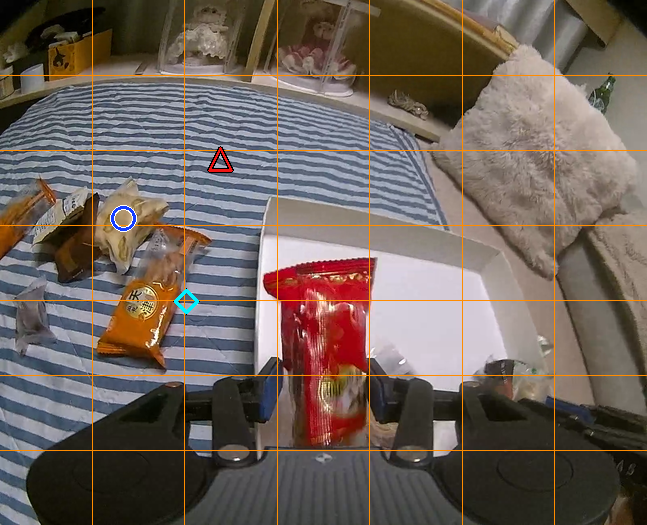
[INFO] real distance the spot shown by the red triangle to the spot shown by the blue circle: 6.4 inches
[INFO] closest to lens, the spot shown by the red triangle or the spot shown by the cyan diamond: the spot shown by the cyan diamond
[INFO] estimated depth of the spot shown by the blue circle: 8.9 inches
